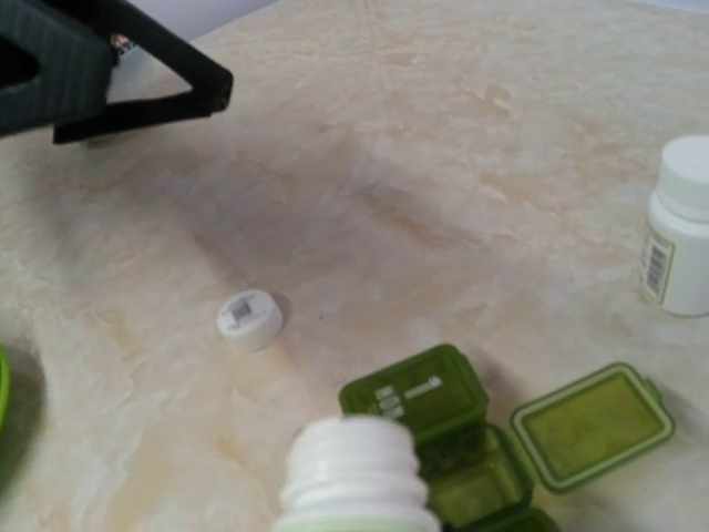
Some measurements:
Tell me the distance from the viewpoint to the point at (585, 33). Around 39.3 cm
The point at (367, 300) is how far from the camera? Around 23.7 cm
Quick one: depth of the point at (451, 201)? Around 27.5 cm
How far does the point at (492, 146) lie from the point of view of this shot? Around 30.3 cm
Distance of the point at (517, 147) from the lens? Around 29.6 cm
